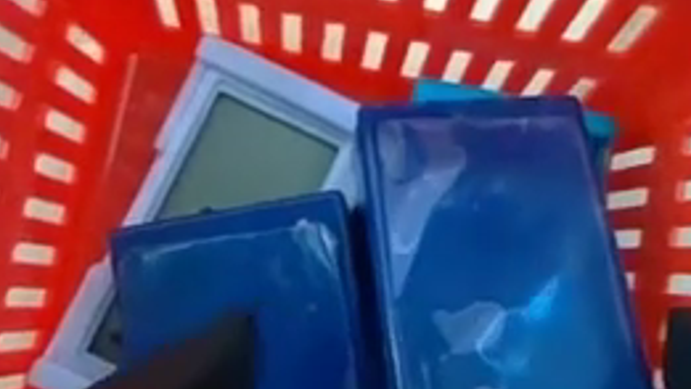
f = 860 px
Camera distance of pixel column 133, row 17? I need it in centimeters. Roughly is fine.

14 cm

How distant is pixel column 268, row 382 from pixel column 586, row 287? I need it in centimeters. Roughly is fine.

4 cm

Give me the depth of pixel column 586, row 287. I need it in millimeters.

103 mm

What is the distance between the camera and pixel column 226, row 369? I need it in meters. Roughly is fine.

0.09 m

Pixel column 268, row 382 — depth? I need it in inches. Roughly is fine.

4 in

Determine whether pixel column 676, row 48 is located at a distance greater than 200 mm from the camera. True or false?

false

